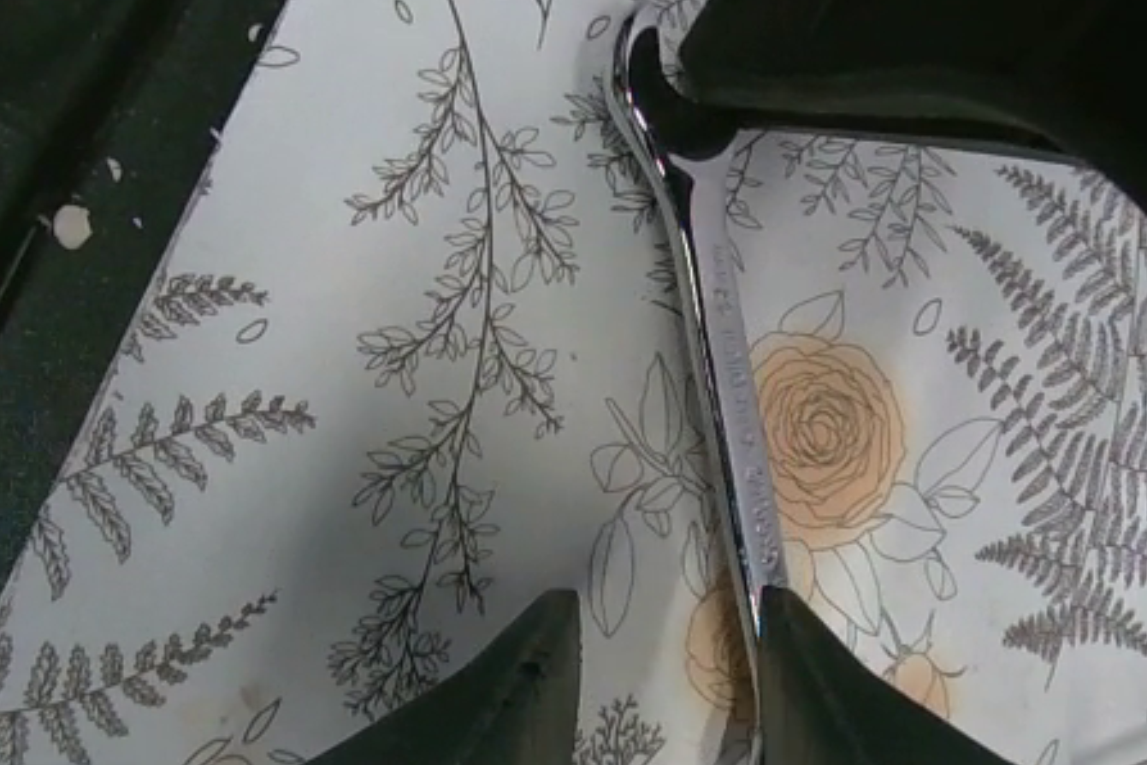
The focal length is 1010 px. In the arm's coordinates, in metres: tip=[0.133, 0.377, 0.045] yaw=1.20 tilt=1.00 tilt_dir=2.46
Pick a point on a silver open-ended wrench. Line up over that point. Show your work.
Silver open-ended wrench: pixel (678, 139)
Spot straight below the gripper: (600, 602)
Offset right in the picture ≈ 0.009 m
Offset up in the picture ≈ 0.079 m
Picture right, in the arm's axes = (cos(yaw), sin(yaw)) = (cos(1.20), sin(1.20)) = (0.362, 0.932)
Picture up, in the arm's axes = (-sin(yaw), cos(yaw)) = (-0.932, 0.362)
Move = offset right · picture right + offset up · picture up = 0.009 · (0.362, 0.932) + 0.079 · (-0.932, 0.362) = (-0.070, 0.037) m
Goal = tip + move = (0.133, 0.377) + (-0.070, 0.037) = (0.063, 0.414) m
Length of the move = √((-0.070)² + 0.037²) = 0.079 m
Lined up before moving (within 0.02 m)? 0.079 ≥ 0.02, so no
